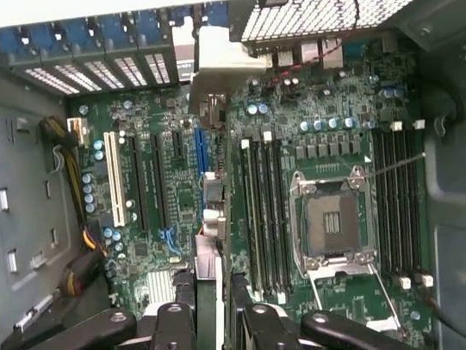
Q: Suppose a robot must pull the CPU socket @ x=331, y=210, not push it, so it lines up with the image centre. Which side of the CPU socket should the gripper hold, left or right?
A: left
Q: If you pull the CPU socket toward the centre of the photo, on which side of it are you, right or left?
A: left
